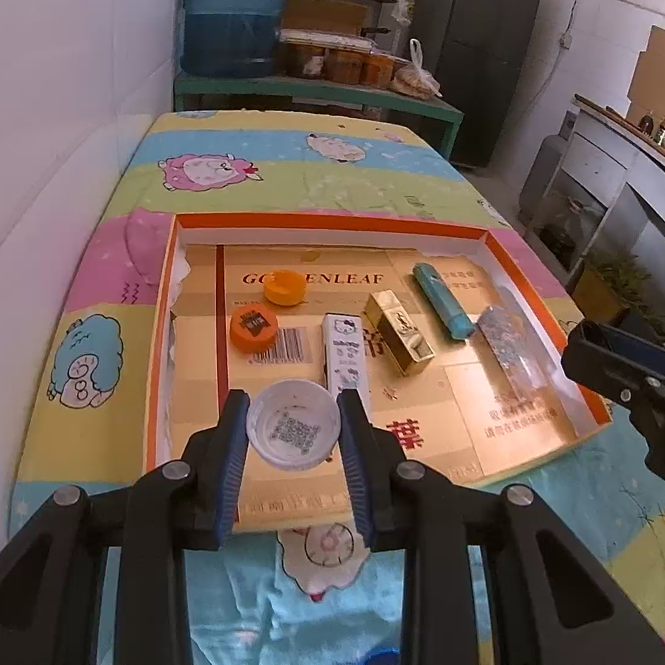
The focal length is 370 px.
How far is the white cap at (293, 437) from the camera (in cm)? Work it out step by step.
Actual size ≈ 3.1 cm
Opposite edges: (293, 378), (293, 470)
Apparent size = 470 - 378 = 92 px
Depth = focal length * actual size / apparent size = 370 * 3.1 / 92 = 12.5 cm
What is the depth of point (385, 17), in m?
1.53
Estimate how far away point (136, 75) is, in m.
0.41
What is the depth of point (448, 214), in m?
0.41
